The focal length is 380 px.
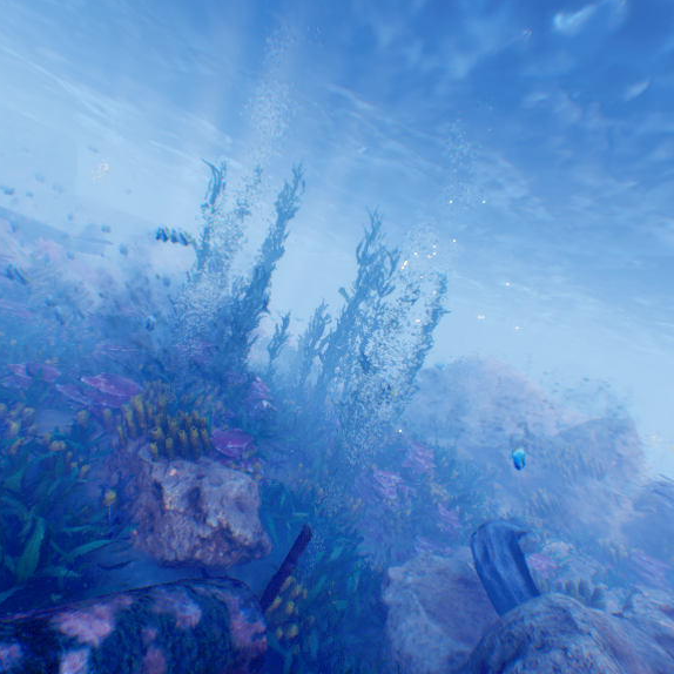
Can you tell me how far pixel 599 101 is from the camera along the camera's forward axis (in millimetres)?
11060

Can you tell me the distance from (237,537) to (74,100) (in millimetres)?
36902

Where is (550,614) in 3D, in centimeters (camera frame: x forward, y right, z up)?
(473, 268, -350)

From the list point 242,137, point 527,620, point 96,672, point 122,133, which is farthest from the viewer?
point 122,133

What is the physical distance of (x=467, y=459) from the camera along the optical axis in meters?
14.0

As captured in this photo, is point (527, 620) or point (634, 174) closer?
point (527, 620)

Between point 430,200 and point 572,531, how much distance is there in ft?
58.3

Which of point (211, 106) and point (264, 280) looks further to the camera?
point (211, 106)

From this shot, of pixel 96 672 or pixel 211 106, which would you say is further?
pixel 211 106

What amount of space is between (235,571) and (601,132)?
15527 millimetres

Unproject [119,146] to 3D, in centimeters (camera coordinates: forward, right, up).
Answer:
(3841, -2242, 1956)

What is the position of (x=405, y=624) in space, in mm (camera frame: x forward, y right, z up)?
(5911, 1087, -4576)

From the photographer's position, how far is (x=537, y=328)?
1984 inches

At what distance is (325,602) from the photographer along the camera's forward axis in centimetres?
577

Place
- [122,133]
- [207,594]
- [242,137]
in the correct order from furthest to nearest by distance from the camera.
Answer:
[122,133] > [242,137] > [207,594]

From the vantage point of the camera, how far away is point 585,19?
29.4ft

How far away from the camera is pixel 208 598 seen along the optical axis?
3.90m

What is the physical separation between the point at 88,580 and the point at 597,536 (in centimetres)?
1293

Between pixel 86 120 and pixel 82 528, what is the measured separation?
40953 mm

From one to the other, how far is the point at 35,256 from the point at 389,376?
18.1 metres

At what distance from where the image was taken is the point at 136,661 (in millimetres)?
2922

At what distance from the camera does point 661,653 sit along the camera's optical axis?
4994mm

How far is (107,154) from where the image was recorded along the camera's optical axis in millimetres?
44817
